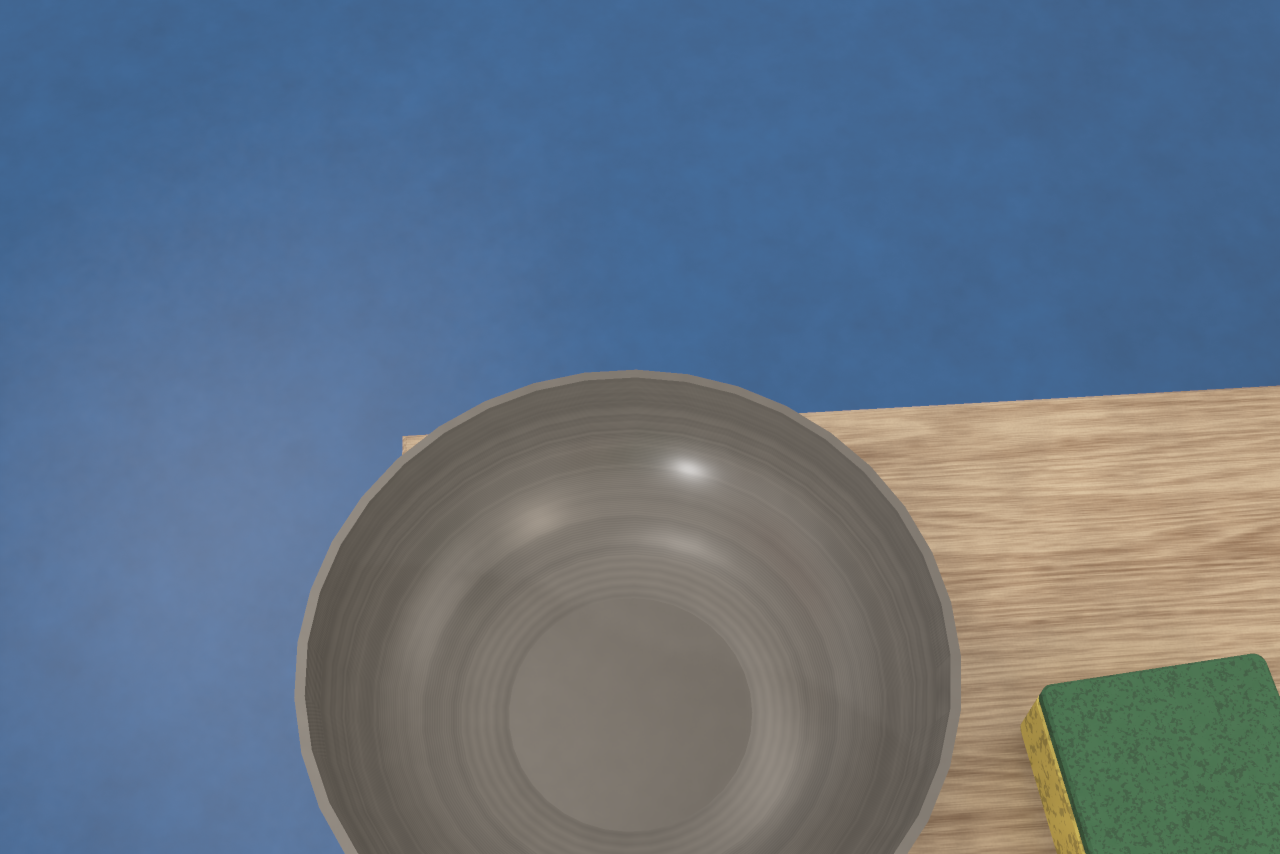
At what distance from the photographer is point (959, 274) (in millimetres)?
1473

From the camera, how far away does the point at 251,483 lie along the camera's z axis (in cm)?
136.1

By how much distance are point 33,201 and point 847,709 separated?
4.309 ft

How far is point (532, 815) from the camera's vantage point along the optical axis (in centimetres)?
46.0

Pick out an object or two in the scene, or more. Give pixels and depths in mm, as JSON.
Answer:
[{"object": "bowl", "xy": [628, 636], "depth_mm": 490}]

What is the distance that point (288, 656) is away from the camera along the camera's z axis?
50.20 inches

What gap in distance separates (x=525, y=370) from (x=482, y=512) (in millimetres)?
934

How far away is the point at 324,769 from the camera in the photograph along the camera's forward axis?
42.1 cm

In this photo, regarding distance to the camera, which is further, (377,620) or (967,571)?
(967,571)

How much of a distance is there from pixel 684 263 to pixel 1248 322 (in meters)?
0.553

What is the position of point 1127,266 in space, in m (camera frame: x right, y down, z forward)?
(0.486, -0.160, 1.475)

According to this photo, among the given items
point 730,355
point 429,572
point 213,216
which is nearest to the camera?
point 429,572

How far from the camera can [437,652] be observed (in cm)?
47.9

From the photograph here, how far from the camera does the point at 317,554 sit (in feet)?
4.344

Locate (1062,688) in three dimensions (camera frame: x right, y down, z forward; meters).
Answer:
(0.128, 0.079, 0.448)

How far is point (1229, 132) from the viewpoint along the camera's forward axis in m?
1.562

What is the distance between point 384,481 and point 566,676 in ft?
0.289

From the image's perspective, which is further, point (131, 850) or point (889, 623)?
point (131, 850)
